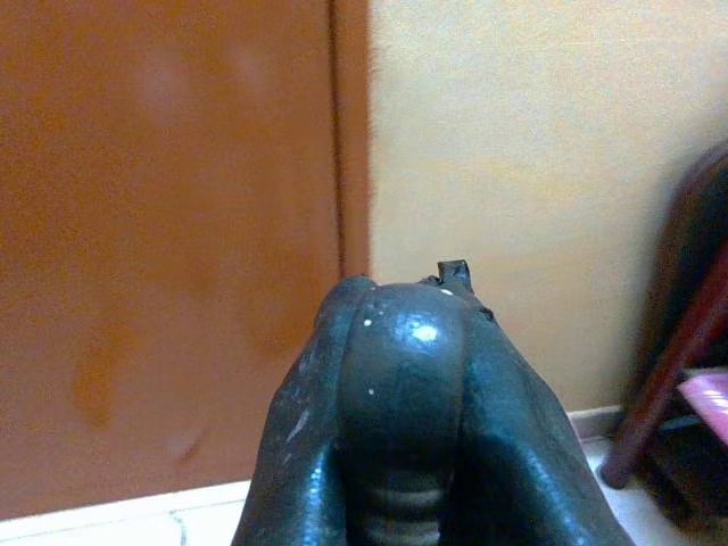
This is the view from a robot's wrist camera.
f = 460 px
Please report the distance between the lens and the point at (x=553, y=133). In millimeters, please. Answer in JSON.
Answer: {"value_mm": 559}
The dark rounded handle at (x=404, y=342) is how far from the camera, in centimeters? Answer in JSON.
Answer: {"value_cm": 5.9}
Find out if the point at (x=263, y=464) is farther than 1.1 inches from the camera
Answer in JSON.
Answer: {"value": true}
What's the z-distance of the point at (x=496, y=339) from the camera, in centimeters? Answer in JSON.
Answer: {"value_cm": 6.7}
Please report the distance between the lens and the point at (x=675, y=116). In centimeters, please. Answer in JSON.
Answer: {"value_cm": 56.9}
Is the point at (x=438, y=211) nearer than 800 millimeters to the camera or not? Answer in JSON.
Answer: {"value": true}
